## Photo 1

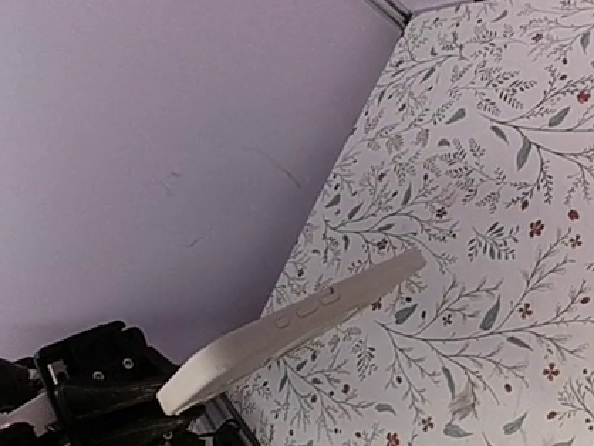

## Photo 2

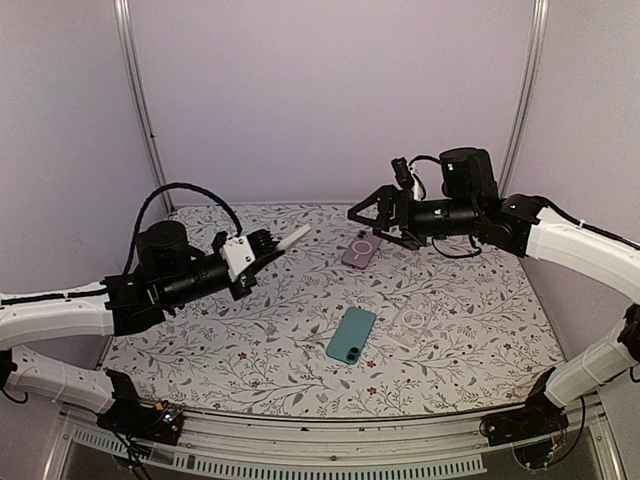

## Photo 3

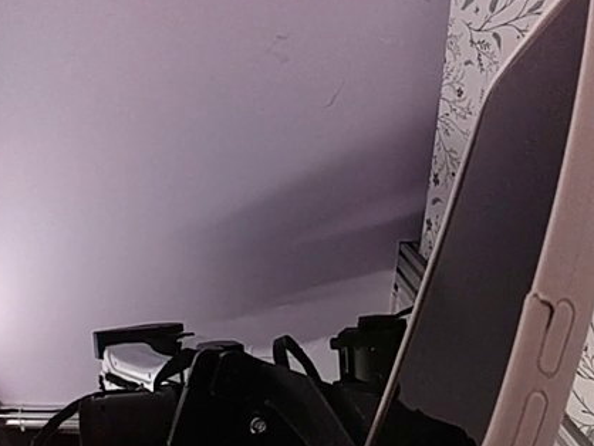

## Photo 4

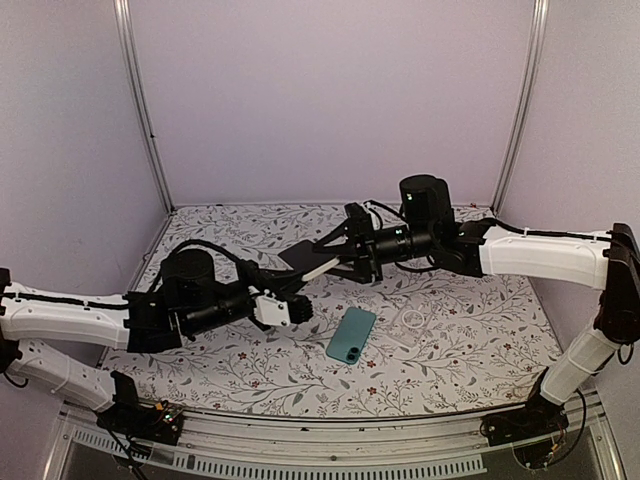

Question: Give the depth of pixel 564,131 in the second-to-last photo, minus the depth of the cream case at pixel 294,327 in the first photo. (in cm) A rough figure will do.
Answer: -12

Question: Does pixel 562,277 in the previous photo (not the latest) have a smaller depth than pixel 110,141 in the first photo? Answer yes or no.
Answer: yes

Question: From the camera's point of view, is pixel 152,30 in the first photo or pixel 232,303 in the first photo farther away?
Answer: pixel 232,303 in the first photo

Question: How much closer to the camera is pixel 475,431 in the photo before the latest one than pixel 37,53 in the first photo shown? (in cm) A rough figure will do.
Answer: 52

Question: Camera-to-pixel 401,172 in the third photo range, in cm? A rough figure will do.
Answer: 70

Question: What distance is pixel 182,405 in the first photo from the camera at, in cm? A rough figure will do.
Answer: 19

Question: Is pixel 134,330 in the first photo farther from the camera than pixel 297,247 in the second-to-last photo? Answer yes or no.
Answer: no

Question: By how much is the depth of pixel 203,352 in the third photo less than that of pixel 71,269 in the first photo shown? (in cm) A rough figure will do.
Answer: 48

